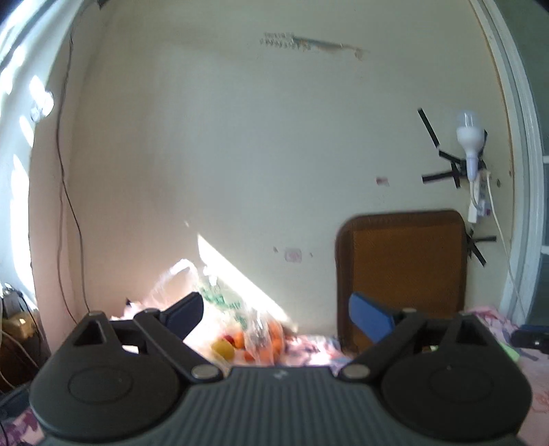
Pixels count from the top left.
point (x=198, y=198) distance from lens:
511 millimetres
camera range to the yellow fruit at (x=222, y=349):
441 millimetres
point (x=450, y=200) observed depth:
560 millimetres
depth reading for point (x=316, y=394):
51 millimetres
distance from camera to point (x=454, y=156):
548 millimetres
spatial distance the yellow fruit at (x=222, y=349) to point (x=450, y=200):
646 millimetres
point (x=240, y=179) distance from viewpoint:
514 millimetres
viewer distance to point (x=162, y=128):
479 millimetres
